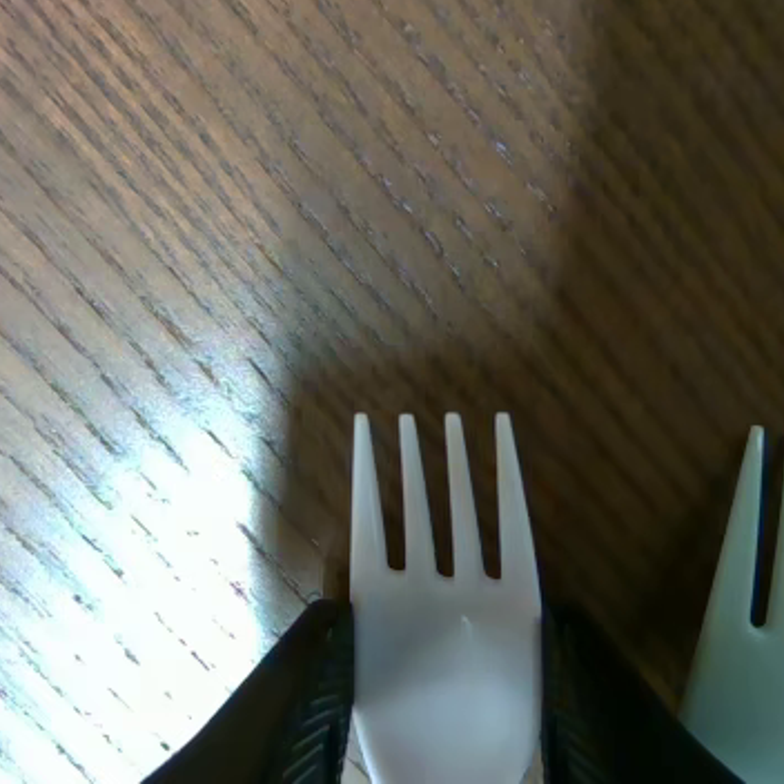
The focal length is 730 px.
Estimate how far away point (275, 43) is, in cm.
8.4
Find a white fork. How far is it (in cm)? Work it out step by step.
Pixel: (448, 629)
Opposite edges: (353, 599), (540, 599)
Apparent size = 540 - 353 = 187 px
Actual size ≈ 2.4 cm
Distance = focal length · actual size / apparent size = 730 · 2.4 / 187 = 9.4 cm
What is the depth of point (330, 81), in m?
0.09
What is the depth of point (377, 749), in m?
0.10
